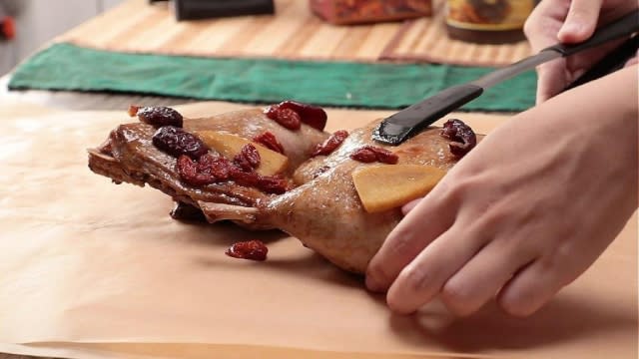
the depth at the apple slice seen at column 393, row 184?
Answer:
87.5 cm
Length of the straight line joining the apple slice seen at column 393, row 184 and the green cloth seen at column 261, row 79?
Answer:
45.5 cm
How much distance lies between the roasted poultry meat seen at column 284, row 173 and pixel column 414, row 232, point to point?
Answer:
16.2 cm
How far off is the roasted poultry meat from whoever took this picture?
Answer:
95.4 cm
